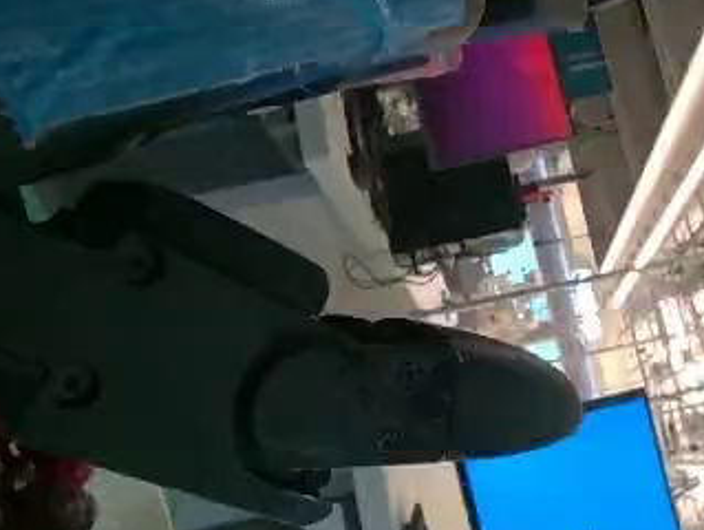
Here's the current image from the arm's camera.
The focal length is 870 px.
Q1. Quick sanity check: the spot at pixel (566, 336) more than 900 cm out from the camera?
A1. No

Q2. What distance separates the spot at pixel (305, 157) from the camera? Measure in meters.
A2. About 1.592 m

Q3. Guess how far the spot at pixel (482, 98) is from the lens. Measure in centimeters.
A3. About 200.9 cm

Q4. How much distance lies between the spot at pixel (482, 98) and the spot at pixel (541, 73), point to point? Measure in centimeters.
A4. About 15.2 cm

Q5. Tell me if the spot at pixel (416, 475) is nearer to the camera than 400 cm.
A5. Yes

